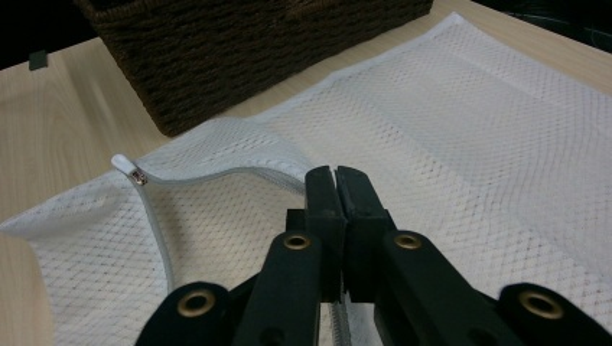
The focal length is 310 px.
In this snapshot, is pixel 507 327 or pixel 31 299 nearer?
pixel 507 327

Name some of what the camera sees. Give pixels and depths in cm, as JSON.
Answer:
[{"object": "basket", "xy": [238, 51], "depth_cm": 29.3}]

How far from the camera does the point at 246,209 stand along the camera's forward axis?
0.246 m

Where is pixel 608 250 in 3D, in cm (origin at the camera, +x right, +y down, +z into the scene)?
(20.1, 5.2, 20.8)

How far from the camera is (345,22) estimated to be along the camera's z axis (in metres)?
0.348

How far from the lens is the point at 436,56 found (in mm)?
351

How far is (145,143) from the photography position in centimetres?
30.7

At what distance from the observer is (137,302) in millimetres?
205

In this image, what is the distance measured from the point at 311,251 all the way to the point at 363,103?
263mm

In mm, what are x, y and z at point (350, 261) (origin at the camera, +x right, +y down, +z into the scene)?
(12, 23, 81)

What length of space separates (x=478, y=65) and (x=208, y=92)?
285 mm

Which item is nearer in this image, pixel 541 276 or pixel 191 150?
pixel 541 276

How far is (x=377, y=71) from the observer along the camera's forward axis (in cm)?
34.2

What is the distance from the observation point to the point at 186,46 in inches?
10.27

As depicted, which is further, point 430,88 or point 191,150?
point 430,88

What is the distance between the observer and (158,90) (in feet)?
0.886

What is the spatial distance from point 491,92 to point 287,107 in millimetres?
203

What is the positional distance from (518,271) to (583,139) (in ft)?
0.484
